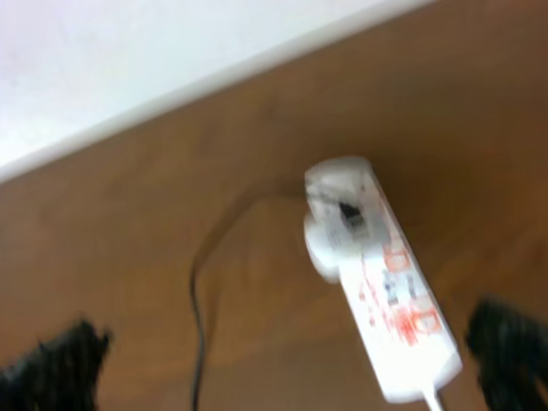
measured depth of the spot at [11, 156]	540 mm
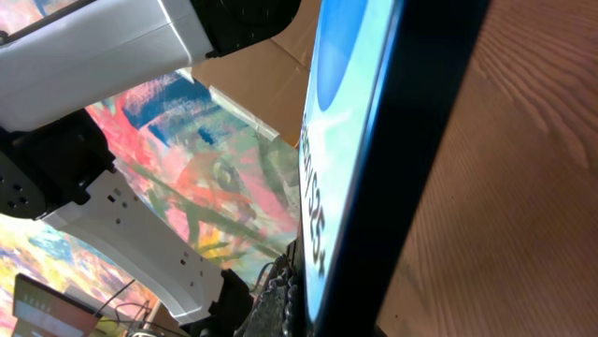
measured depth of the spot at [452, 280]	302 mm
